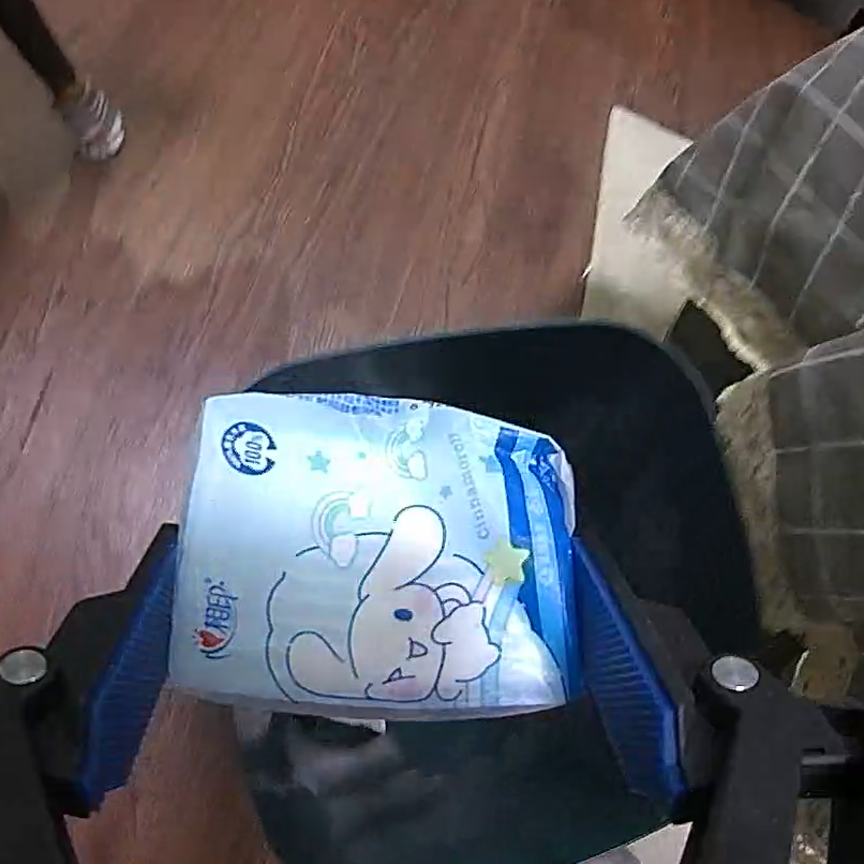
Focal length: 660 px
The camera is 526 millimetres above the floor.
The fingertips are 393 millimetres off the floor.
